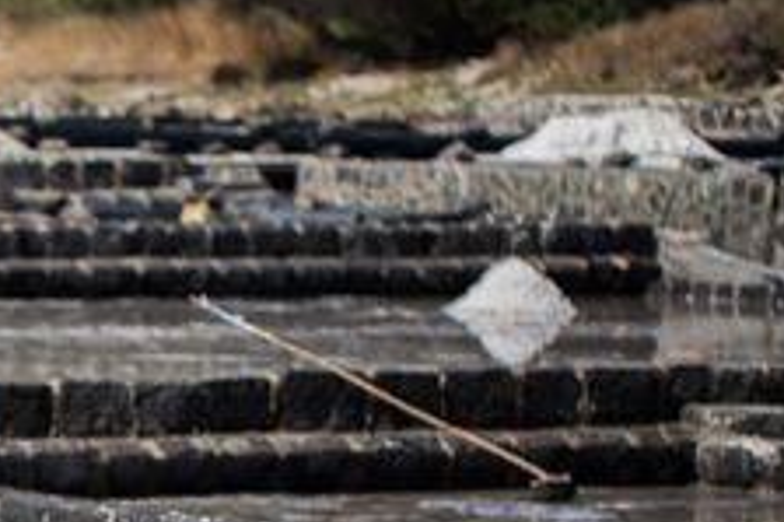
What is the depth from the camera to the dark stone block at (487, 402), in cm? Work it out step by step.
Edge pixels: (443, 393), (521, 393)
True span across the line of sight ~ 33.3 cm
Span in pixels = 521 - 443 = 78 px
Focal length ~ 4120 px
Distance from the camera = focal length * true span / span in pixels = 4120 * 33.3 / 78 = 1758.9 cm
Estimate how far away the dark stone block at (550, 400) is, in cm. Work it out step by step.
Edge pixels: (521, 393), (582, 393)
True span across the line of sight ~ 26.3 cm
Span in pixels = 582 - 521 = 61 px
Distance from the camera = focal length * true span / span in pixels = 4120 * 26.3 / 61 = 1776.3 cm
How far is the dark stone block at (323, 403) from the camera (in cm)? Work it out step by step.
Edge pixels: (275, 401), (370, 403)
True span across the line of sight ~ 39.4 cm
Span in pixels = sqrt((370 - 275)**2 + (403 - 401)**2) = 95 px
Distance from the camera = focal length * true span / span in pixels = 4120 * 39.4 / 95 = 1708.7 cm
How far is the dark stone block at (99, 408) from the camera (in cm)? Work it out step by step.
Edge pixels: (56, 408), (133, 408)
True span across the line of sight ~ 31.5 cm
Span in pixels = 133 - 56 = 77 px
Distance from the camera = focal length * true span / span in pixels = 4120 * 31.5 / 77 = 1685.5 cm
